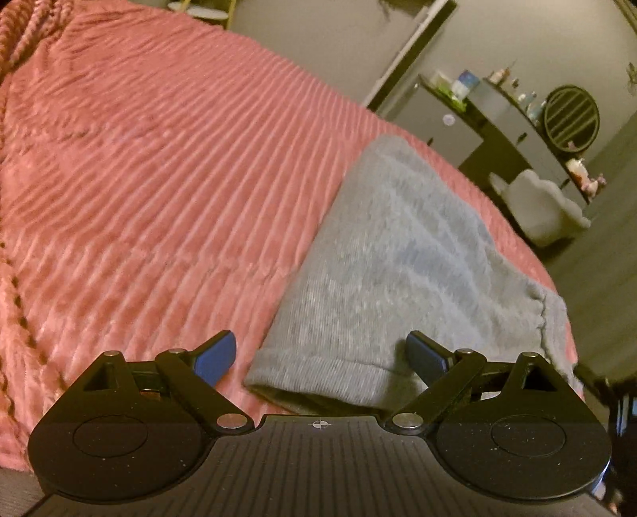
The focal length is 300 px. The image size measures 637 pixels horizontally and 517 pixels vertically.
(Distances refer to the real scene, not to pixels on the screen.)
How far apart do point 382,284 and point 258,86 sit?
307 mm

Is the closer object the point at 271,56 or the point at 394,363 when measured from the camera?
the point at 394,363

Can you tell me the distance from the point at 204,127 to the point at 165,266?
0.15 meters

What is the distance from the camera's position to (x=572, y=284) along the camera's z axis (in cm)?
107.3

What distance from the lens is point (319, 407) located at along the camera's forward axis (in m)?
0.13

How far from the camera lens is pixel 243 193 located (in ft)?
0.68

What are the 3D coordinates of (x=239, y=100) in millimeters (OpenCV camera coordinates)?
(-87, -177, 280)

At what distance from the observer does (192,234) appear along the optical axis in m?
0.17

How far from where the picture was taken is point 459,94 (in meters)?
1.30

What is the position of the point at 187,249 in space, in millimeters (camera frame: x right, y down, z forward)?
(-77, -8, 161)

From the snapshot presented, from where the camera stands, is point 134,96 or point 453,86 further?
point 453,86

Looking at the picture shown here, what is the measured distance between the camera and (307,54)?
150.6cm

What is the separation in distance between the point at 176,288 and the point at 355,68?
71.95 inches

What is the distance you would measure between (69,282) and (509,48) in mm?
1919

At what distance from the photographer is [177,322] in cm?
13.7

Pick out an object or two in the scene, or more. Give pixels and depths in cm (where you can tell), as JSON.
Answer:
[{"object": "folded pants", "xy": [402, 255], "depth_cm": 17.6}, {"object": "pink ribbed blanket", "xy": [167, 167], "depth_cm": 18.5}, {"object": "round mirror", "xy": [572, 117]}]

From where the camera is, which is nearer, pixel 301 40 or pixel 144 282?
pixel 144 282

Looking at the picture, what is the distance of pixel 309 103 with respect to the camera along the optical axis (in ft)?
1.17
